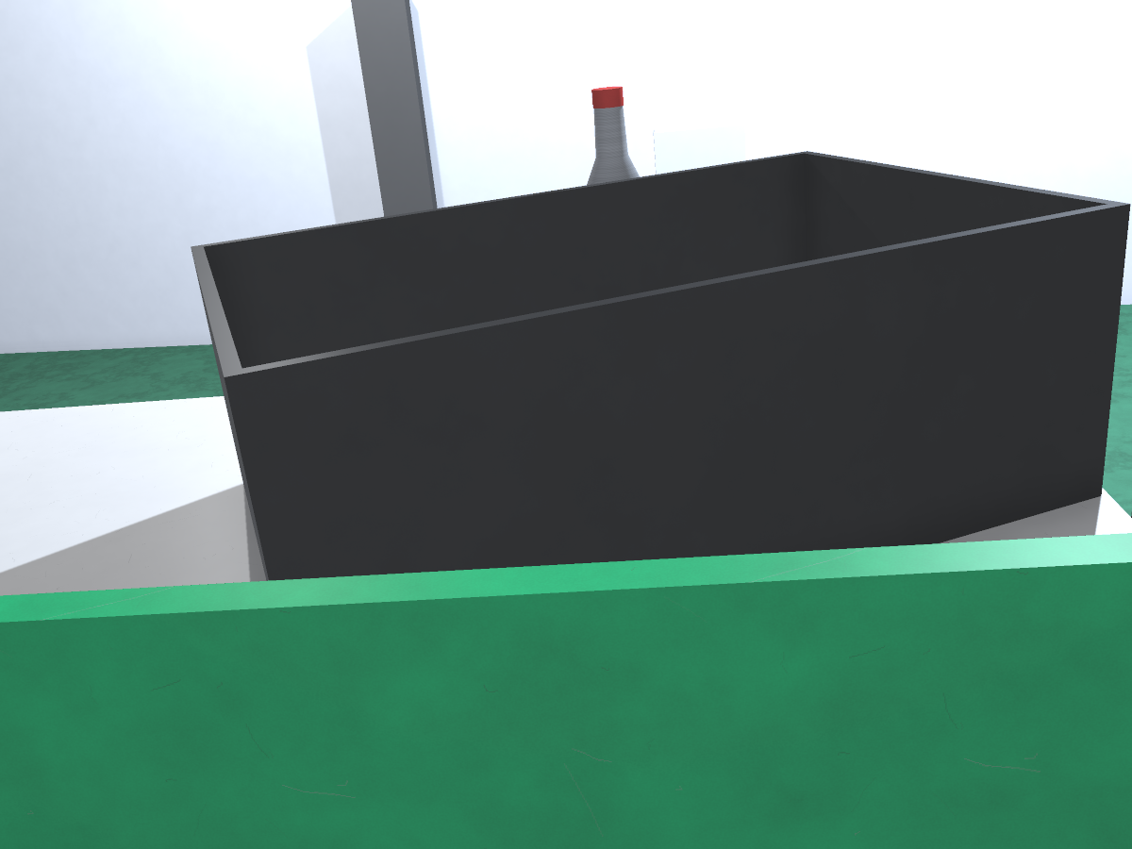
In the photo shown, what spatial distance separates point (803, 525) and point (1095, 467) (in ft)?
0.824

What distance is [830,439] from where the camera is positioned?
2.308 feet

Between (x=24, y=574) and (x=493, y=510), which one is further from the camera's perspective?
(x=24, y=574)

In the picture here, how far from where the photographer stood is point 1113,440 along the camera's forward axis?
2.311 m

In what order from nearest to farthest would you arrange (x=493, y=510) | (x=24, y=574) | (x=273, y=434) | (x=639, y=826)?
(x=639, y=826), (x=273, y=434), (x=493, y=510), (x=24, y=574)

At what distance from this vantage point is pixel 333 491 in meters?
0.594

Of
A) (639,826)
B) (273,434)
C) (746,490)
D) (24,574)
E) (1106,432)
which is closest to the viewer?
(639,826)

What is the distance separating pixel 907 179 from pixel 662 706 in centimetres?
67.6

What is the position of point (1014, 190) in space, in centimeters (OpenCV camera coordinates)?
(34.0, -17.8, 81.5)

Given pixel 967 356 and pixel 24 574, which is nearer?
pixel 967 356

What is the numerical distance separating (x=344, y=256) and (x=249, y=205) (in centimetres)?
272.6

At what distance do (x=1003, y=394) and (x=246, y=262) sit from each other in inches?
24.06

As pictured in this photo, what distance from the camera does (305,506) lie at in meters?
0.590

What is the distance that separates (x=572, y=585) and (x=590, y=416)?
26.3 centimetres

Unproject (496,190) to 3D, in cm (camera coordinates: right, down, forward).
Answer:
(-21.5, -72.7, 333.5)

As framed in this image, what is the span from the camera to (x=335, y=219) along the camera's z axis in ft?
11.326

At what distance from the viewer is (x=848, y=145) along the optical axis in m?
3.124

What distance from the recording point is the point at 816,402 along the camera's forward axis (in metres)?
0.690

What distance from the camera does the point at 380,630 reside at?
0.386 metres

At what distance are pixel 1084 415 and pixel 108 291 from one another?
11.535ft

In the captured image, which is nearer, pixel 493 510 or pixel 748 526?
pixel 493 510

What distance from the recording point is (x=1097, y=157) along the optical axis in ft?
9.947

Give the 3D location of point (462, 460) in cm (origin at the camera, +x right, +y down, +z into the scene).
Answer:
(-5.9, 2.1, 61.5)
